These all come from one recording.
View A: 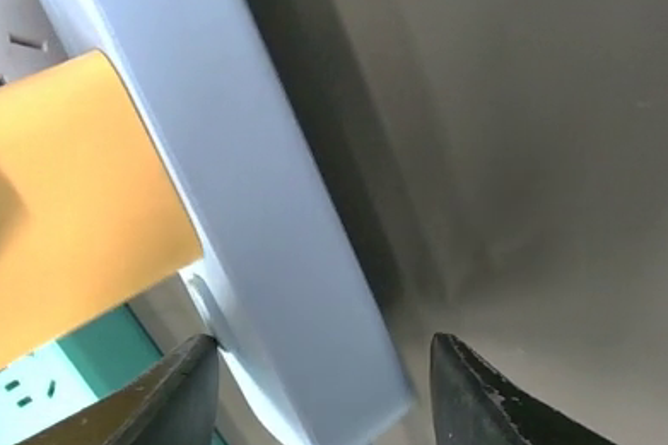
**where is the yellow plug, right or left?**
left

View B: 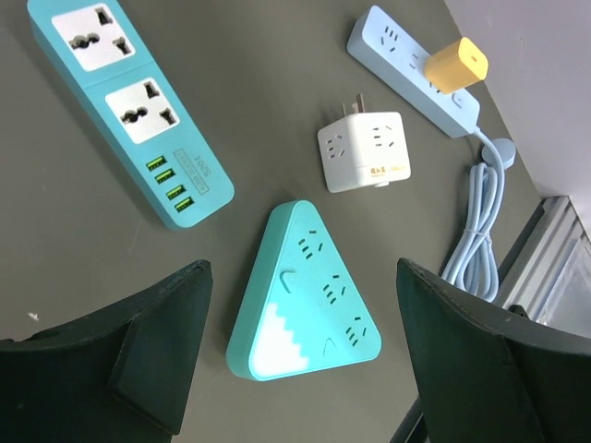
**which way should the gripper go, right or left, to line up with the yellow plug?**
right

